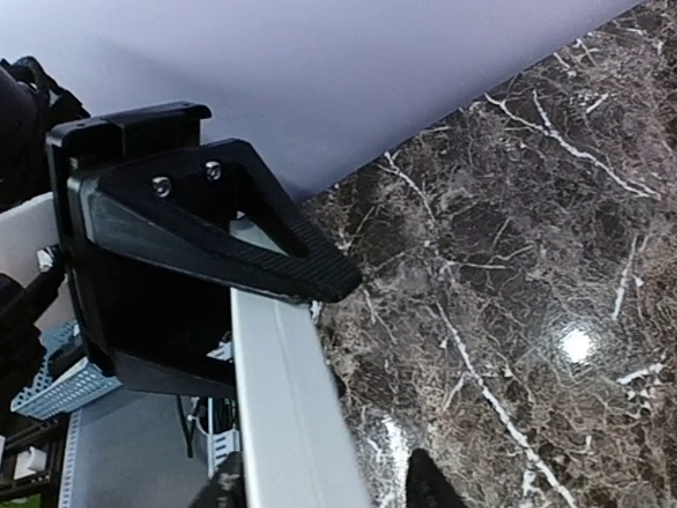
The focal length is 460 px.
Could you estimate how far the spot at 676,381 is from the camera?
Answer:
approx. 283 millimetres
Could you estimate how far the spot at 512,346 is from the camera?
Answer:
approx. 383 millimetres
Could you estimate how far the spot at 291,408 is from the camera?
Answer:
approx. 86 millimetres
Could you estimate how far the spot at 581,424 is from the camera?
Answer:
approx. 311 millimetres
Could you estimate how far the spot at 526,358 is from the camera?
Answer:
approx. 370 millimetres
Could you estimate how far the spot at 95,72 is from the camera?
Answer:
approx. 510 millimetres
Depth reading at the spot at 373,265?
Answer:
approx. 530 millimetres
